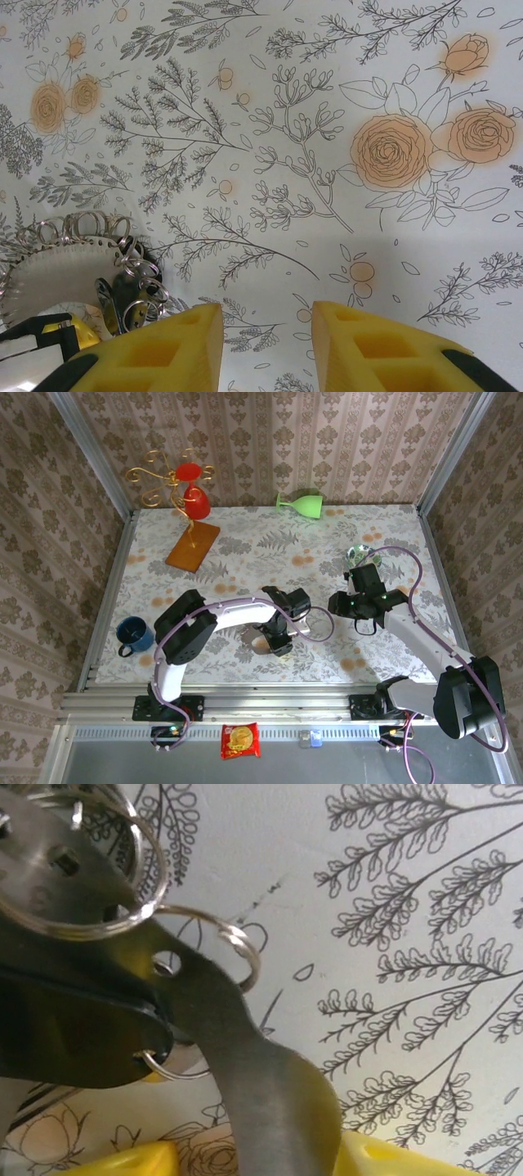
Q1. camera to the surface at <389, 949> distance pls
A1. Roughly 7.9cm.

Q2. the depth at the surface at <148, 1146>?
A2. Roughly 8.2cm.

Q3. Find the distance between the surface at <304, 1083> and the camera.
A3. Roughly 8.0cm.

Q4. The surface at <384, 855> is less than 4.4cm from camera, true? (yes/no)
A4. No.

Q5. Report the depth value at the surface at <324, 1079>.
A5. Roughly 8.3cm.

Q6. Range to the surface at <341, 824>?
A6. Roughly 6.9cm.

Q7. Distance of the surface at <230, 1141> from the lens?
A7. Roughly 9.1cm.

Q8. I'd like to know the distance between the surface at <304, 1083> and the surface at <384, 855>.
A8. Roughly 4.3cm.

